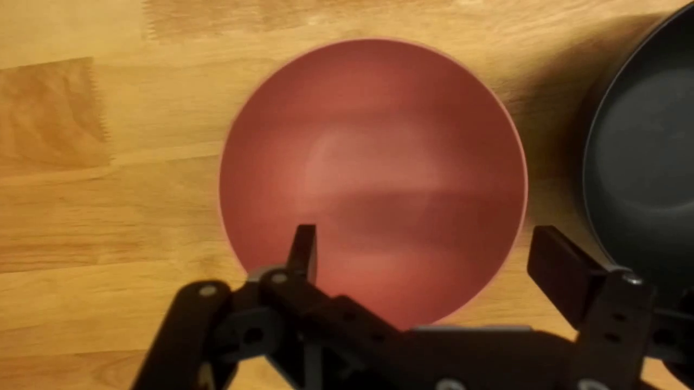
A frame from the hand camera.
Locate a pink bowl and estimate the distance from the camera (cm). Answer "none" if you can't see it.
(374, 156), 28.0 centimetres
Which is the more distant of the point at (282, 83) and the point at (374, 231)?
point at (374, 231)
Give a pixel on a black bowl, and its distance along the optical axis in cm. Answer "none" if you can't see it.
(651, 151), 26.2 centimetres
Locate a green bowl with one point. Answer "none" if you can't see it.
none
